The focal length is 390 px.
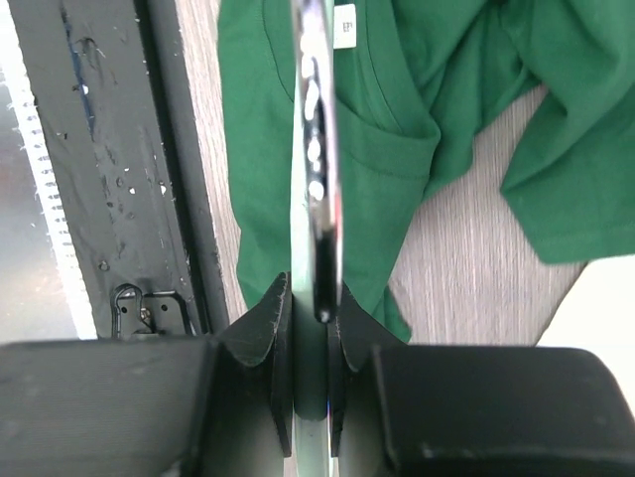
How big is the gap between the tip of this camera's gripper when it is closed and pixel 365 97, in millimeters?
140

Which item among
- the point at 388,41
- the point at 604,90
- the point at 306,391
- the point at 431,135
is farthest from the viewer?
the point at 431,135

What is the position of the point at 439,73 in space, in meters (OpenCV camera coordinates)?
(0.076, -0.104, 0.243)

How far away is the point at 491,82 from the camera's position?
0.250 m

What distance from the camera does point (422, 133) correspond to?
0.247 m

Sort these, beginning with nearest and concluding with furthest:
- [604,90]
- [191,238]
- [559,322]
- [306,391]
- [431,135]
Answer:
[306,391] < [604,90] < [431,135] < [559,322] < [191,238]

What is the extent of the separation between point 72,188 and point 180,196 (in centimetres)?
9.5

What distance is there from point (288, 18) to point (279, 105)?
53 millimetres

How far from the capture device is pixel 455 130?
0.248 metres

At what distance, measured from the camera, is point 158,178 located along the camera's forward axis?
1.042 ft

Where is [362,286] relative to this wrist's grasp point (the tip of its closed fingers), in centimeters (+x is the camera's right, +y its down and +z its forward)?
(3.3, 1.5, 11.9)

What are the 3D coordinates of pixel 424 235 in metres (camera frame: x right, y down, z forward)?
(0.079, -0.002, 0.291)

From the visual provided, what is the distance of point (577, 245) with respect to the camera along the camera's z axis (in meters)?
0.253

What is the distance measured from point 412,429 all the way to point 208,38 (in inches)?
12.36

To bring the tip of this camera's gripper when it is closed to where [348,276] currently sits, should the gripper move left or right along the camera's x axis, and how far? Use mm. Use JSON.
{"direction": "right", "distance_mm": 23}

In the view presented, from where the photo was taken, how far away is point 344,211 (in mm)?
259

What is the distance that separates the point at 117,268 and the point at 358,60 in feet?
0.868

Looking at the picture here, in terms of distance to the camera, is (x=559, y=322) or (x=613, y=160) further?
(x=559, y=322)

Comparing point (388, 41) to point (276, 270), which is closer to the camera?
point (388, 41)

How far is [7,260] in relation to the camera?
359 millimetres

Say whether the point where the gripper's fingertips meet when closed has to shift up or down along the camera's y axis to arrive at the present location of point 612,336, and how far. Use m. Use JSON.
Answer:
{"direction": "down", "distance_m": 0.053}

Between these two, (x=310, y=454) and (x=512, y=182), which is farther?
(x=512, y=182)

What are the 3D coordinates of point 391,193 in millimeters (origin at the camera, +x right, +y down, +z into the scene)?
(46, -28, 246)

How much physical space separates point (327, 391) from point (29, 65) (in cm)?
36.0

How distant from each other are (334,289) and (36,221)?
1.155 feet

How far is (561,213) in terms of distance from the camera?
0.254 m

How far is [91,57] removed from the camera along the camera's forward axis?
30.2 cm
